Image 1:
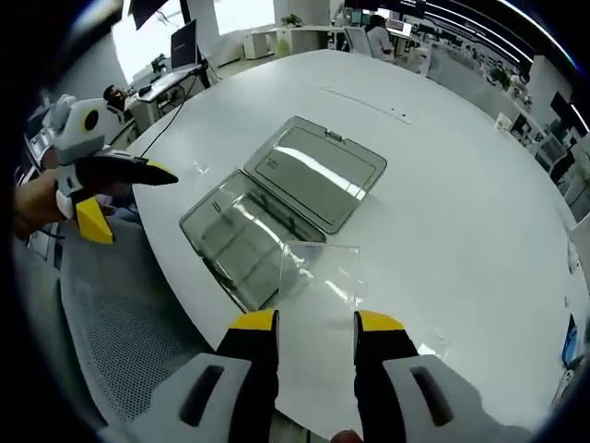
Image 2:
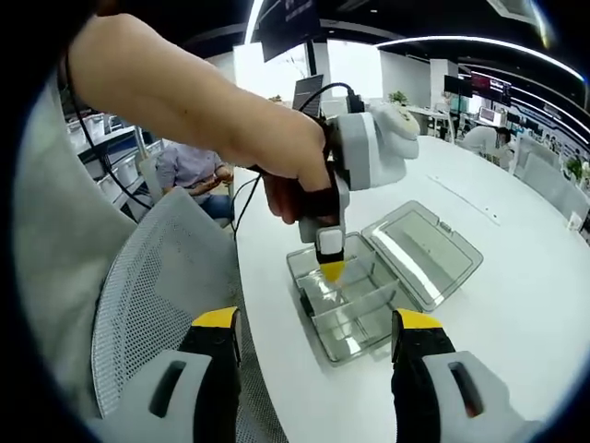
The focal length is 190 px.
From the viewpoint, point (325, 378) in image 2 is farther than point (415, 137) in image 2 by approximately 0.042m.
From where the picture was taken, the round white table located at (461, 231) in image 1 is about 0.250m away.
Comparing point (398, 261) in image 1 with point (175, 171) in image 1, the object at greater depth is point (175, 171) in image 1.
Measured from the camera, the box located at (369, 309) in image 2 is 0.229m away.
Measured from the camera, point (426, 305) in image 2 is 0.186m away.
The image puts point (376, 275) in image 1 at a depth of 0.228m.
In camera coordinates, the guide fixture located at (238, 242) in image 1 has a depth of 0.254m.
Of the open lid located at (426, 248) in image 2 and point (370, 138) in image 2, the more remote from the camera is the open lid located at (426, 248) in image 2.
